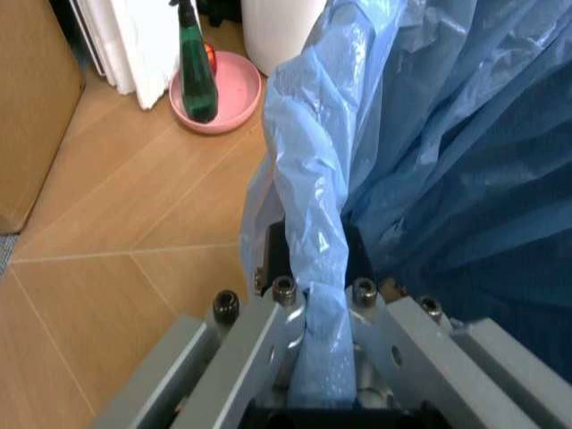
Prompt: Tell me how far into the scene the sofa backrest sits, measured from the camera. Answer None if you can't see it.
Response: None

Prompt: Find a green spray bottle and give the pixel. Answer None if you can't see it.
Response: (197, 77)

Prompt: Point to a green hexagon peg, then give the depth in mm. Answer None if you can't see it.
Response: None

